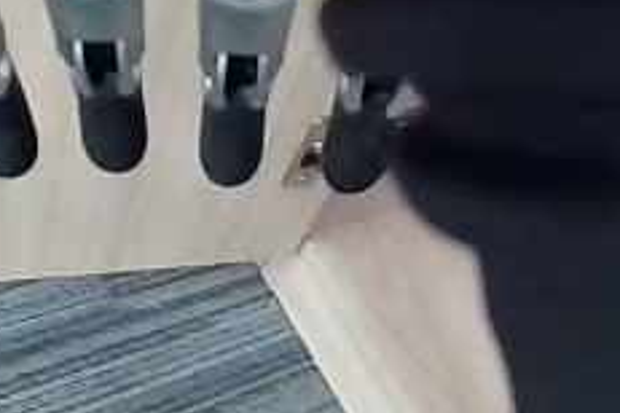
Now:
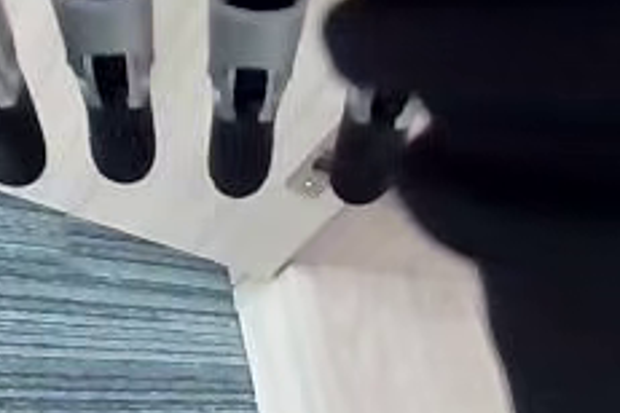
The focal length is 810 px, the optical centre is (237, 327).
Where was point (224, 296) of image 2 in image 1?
[255, 281]
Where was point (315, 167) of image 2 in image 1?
[307, 159]
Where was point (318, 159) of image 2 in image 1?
[310, 149]
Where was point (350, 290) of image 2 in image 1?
[366, 243]
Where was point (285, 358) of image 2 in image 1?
[330, 321]
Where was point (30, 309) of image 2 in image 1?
[102, 360]
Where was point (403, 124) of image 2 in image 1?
on the gripper
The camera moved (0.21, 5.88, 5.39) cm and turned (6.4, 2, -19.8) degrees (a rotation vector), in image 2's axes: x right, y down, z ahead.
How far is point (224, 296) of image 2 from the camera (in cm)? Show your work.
In image 1: (255, 281)
Lens distortion: small
Corrected for the turn = (255, 281) rotated by (-6.4, -2, 19.8) degrees = (226, 374)
Disparity in y = 374 - 296 = 78 px
Pixels from centre = 374 - 327 = 47 px
Depth = (focal length × move down - pixels from centre × move ahead) / disparity = (810 × 5.88 - 47 × 5.39) / 78 = (4762.8 - 253.33) / 78 = 4509.47 / 78 = 57.8 cm
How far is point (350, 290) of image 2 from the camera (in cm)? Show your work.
In image 1: (366, 243)
Lens distortion: small
Corrected for the turn = (366, 243) rotated by (-6.4, -2, 19.8) degrees = (343, 376)
Disparity in y = 376 - 290 = 86 px
Pixels from centre = 376 - 327 = 49 px
Depth = (focal length × move down - pixels from centre × move ahead) / disparity = (810 × 5.88 - 49 × 5.39) / 86 = (4762.8 - 264.11) / 86 = 4498.69 / 86 = 52.3 cm
